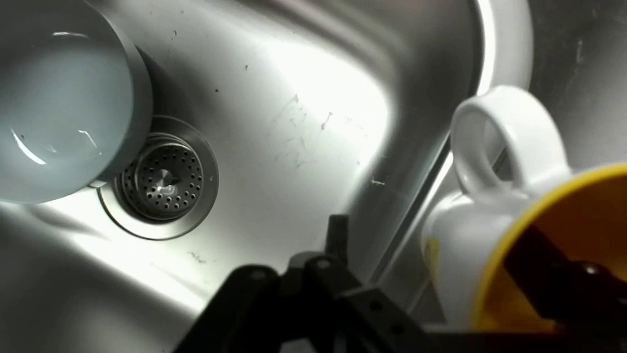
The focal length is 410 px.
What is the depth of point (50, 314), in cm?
32.8
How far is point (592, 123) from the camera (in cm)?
23.2
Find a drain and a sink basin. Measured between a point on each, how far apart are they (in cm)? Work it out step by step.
Drain: at (158, 198), depth ~ 39.5 cm
Sink basin: at (318, 86), depth ~ 37.6 cm
Gap across the image ~ 18.8 cm
Depth gap = 39.5 - 37.6 = 1.9 cm
Distance = sqrt(gap across the image**2 + depth gap**2) = sqrt(18.8**2 + 1.9**2) = 18.9 cm
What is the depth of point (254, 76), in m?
0.380
